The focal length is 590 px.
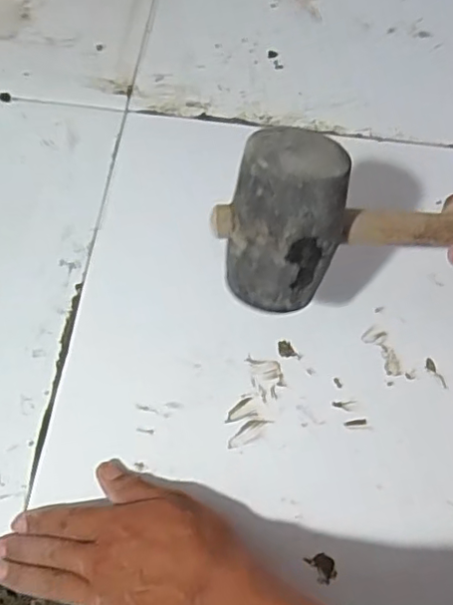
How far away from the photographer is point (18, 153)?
58.7 centimetres

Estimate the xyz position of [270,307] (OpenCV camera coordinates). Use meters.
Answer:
(0.032, 0.004, 0.390)

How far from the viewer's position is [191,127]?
56.8cm

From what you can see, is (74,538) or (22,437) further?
(22,437)

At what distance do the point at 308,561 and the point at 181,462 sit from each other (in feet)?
0.41

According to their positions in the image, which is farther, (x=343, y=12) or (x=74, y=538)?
(x=343, y=12)

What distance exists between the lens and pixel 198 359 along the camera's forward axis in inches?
19.62

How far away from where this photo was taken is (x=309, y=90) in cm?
56.1

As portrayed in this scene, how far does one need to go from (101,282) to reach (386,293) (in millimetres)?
249

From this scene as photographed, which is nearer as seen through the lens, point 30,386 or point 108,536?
point 108,536

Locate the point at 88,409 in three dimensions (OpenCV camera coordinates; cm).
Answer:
(-10.8, 8.8, 50.3)

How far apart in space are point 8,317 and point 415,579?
0.40 m

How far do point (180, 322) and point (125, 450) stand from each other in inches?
4.38

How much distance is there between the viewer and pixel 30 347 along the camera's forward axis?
1.723 ft

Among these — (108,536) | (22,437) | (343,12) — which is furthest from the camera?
(343,12)

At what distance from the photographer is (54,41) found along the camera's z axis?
2.037 ft

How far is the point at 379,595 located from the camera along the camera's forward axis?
0.42m

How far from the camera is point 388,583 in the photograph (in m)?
0.42

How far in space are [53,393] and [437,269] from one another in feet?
1.11

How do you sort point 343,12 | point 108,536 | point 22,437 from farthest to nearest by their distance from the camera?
point 343,12 > point 22,437 > point 108,536

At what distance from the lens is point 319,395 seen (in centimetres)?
47.5

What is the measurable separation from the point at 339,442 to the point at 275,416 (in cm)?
5.6

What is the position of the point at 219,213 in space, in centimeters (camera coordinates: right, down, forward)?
(-0.1, -5.4, 36.8)
